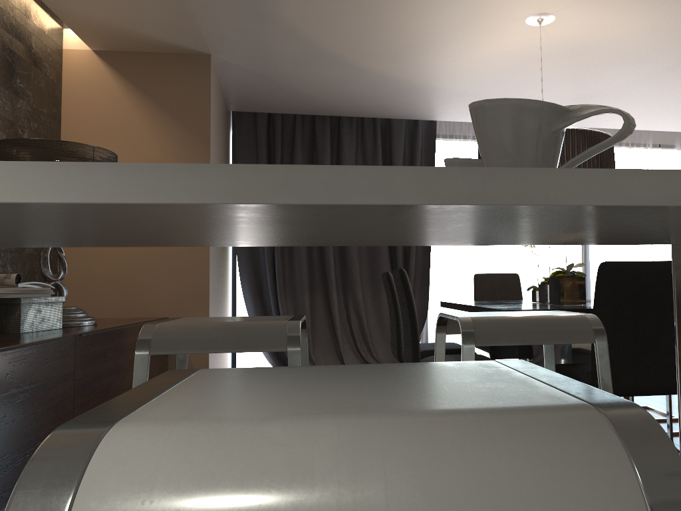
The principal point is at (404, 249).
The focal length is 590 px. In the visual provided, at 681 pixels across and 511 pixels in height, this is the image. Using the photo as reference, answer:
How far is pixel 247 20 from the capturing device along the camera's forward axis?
356 centimetres

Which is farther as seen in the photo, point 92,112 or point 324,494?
point 92,112

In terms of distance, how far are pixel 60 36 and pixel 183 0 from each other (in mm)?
1221

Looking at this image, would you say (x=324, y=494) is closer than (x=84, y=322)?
Yes

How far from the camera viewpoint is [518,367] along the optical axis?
1.73ft

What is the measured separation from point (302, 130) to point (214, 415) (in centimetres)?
562

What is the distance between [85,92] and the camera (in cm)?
395

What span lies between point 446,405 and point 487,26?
368cm

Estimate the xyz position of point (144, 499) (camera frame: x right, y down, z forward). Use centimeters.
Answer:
(-13, 12, 28)

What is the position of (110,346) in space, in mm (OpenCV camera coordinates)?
(-1456, 478, 2894)

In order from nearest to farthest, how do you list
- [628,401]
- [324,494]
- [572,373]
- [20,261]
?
[324,494], [628,401], [572,373], [20,261]

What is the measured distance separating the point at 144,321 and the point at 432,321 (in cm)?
325

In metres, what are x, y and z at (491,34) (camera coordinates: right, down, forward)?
(0.56, -1.40, 3.81)

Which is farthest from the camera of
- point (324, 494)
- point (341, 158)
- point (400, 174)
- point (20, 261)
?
point (341, 158)

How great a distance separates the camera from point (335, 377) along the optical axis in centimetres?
48

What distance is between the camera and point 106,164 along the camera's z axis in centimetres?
58

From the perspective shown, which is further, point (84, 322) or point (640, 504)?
point (84, 322)

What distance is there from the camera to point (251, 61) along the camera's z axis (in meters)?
4.21

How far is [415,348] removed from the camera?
2.84m

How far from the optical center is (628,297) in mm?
2415

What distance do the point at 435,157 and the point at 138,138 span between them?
2.93m

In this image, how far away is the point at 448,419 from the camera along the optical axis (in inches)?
13.3

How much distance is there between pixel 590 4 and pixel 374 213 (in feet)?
10.7
